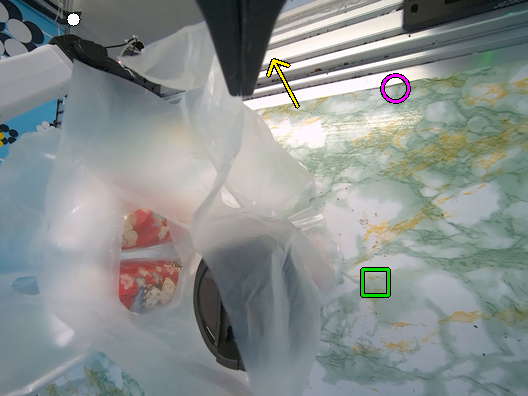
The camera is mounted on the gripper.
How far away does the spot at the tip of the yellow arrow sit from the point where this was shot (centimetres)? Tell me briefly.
36.6 cm from the camera.
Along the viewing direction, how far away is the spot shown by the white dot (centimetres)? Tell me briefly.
Roughly 62.7 cm from the viewpoint.
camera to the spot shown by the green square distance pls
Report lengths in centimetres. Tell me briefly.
Maybe 27.3 cm.
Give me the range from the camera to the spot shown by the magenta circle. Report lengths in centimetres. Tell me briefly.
Depth: 29.4 cm.
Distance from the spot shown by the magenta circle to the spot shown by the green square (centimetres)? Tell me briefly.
roughly 22.0 cm
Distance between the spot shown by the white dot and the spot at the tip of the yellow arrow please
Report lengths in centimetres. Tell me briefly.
67.5 cm
